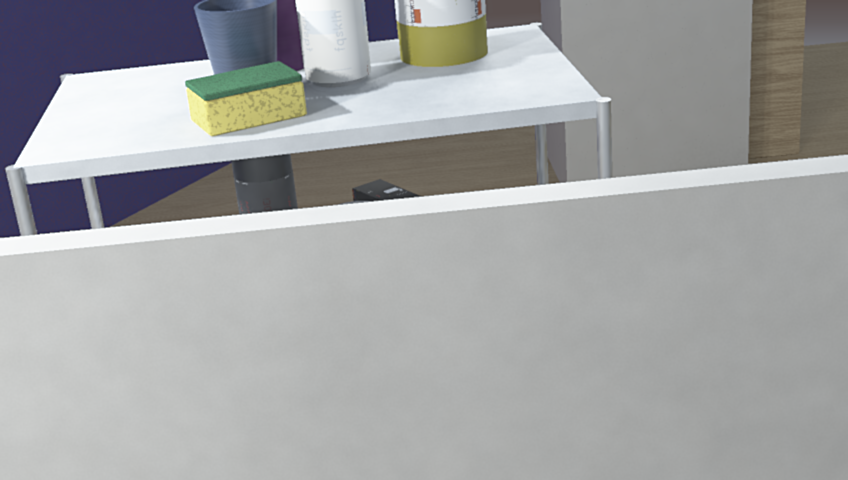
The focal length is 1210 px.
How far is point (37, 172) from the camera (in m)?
0.999
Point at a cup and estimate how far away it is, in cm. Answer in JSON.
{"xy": [238, 33], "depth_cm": 107.8}
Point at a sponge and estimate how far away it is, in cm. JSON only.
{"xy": [246, 98], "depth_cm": 102.7}
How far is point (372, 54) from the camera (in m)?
1.234
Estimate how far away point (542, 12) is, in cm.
437.4
